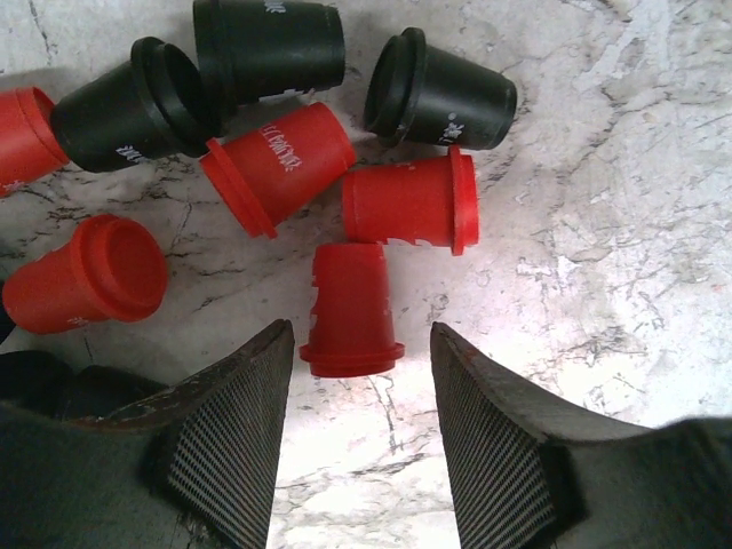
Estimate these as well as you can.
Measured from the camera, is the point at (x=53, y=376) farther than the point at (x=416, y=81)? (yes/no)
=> Yes.
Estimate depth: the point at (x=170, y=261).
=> 16.6 centimetres.
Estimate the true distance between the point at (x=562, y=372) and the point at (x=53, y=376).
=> 19.1 centimetres.
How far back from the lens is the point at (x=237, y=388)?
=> 8.9 centimetres.
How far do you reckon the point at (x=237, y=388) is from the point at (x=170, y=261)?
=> 9.4 centimetres.
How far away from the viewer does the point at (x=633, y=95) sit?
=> 16.7 centimetres.
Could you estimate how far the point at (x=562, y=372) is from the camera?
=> 18.4 centimetres.
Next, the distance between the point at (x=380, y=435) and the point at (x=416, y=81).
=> 13.3 centimetres.
